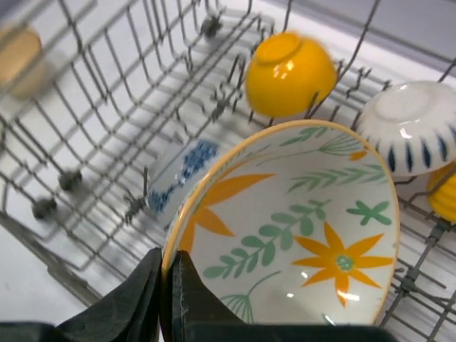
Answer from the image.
The width of the yellow-dotted bowl @ column 291, row 67 is 0.10 m.
The distance between the camera and the yellow-dotted bowl @ column 291, row 67 comes out to 0.41 m.
The distance between the camera and the blue-patterned bowl @ column 415, row 123 comes out to 0.35 m.
